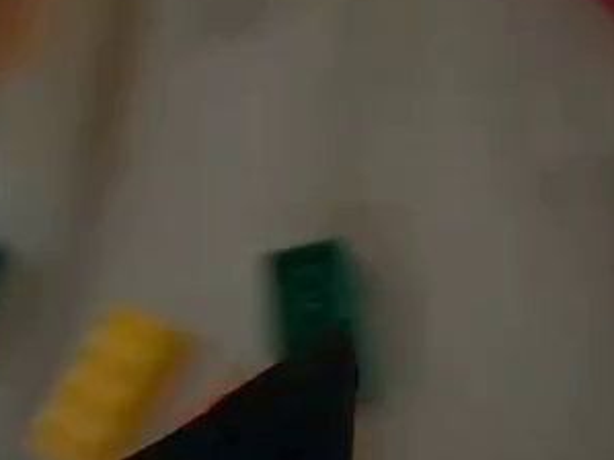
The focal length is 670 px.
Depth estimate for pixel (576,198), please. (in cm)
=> Approximately 26.9 centimeters.
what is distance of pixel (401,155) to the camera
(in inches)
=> Approximately 12.0 inches.
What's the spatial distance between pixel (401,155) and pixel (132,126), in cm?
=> Approximately 14.3 centimeters.
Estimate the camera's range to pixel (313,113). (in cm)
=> Approximately 33.1 centimeters.
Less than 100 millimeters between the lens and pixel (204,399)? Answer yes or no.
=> No.
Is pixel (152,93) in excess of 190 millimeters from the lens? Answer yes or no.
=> Yes.
